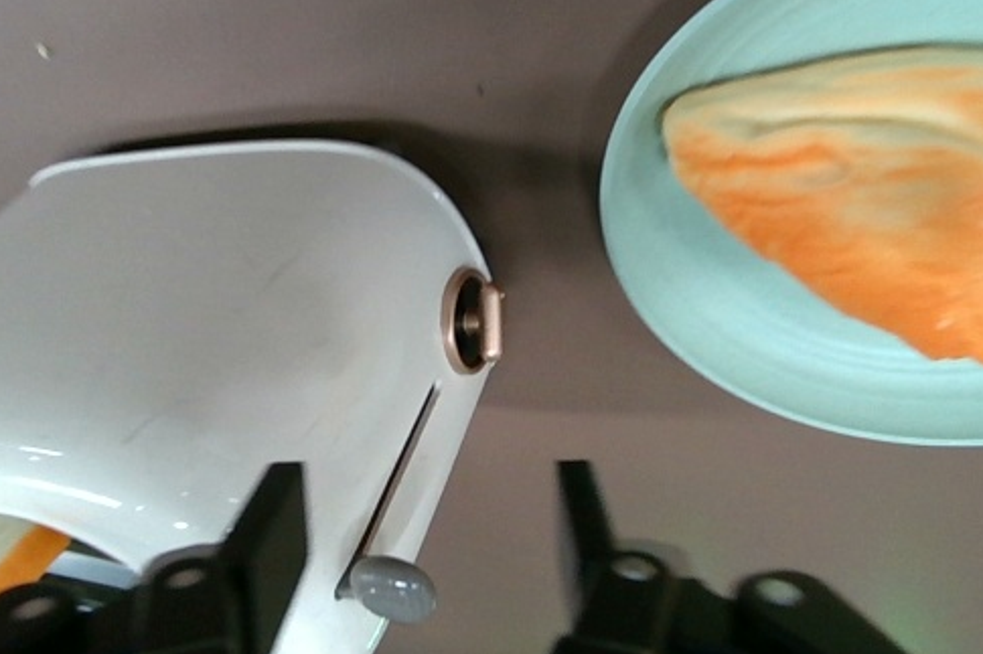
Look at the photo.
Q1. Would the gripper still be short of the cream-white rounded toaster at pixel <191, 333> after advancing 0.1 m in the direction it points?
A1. no

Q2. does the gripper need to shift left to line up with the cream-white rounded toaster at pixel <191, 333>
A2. yes

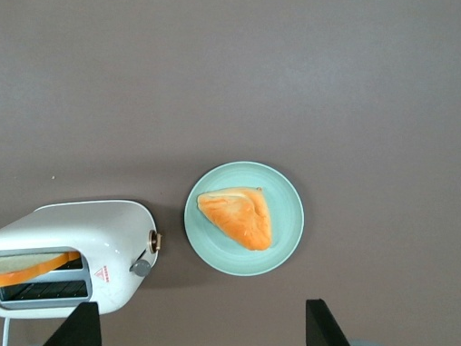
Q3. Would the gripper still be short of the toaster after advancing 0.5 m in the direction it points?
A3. no

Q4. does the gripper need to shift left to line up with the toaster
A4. yes

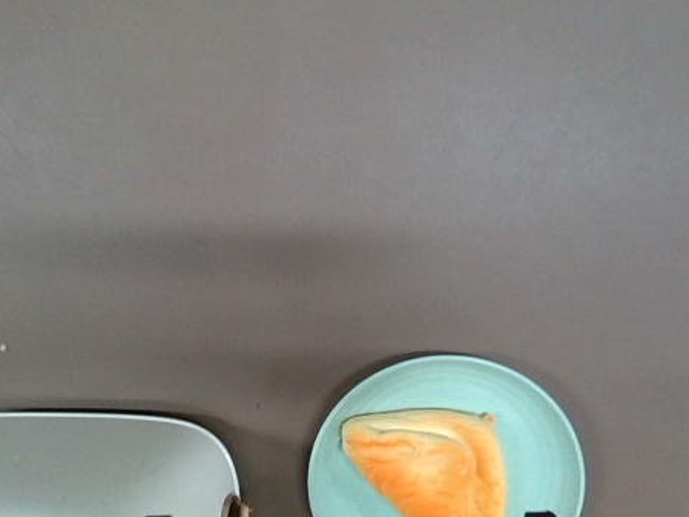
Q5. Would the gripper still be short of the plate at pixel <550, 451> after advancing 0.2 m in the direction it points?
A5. yes

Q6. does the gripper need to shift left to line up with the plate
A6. no

